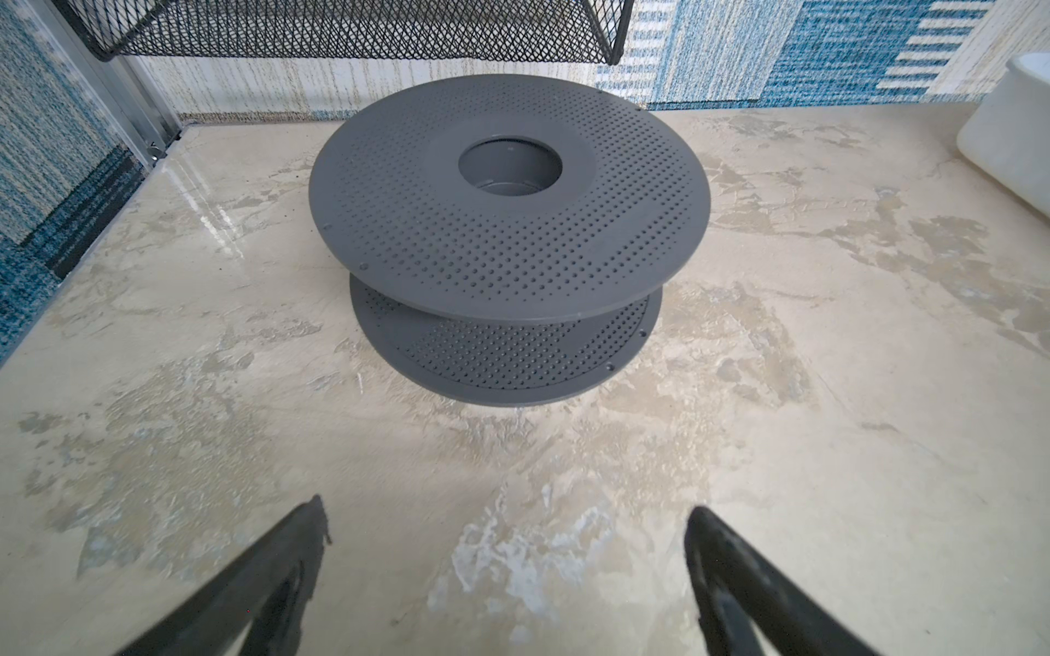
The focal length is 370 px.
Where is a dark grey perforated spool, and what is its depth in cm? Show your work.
Pixel: (479, 363)
Endpoints: (368, 338), (638, 350)
Size in pixels = √((638 - 368)² + (350 - 338)²) = 270 px
Real size ≈ 14.9 cm
Depth = focal length × real size / size in pixels = 370 × 14.9 / 270 = 20.4 cm
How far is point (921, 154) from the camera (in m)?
0.335
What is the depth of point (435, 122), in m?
0.214
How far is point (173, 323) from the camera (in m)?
0.209
